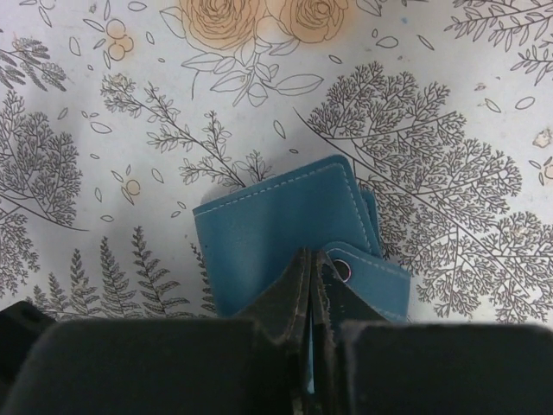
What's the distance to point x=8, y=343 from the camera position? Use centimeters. 13.9 cm
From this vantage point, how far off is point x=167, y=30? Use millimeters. 171 mm
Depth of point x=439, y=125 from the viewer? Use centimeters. 14.7 cm
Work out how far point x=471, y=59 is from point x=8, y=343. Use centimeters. 20.1 cm
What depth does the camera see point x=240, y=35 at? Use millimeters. 163 mm
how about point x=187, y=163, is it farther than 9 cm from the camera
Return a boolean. true
